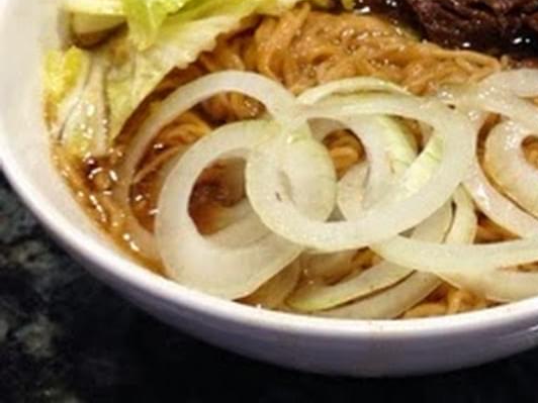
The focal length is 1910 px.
Q: From the camera, how far is the sliced white onion @ <382, 213>? In millimetres, please. Reply in plain English.
A: I'd estimate 407 mm.
Q: what is distance of the beef noodle soup to the camera
In millimetres, please. Reply in plain English.
A: About 440 mm from the camera.
Q: Along the viewing direction, how far away is the spot at pixel <409, 170>? In millimetres, please. Reply in plain English.
A: Around 421 mm.
Q: What distance is there between the sliced white onion @ <382, 213> and the beef noodle soup @ <373, 91>? In millimetres, please. Reply in plain English.
A: Straight line: 42 mm.
Q: The spot at pixel <17, 294> — depth? In millimetres, please. Reply in plain English.
A: It's roughly 455 mm from the lens.
Q: Any idea how far the spot at pixel <214, 74> is from the spot at pixel <409, 170>? In millimetres, please. Reply in plain English.
A: I get 61 mm.
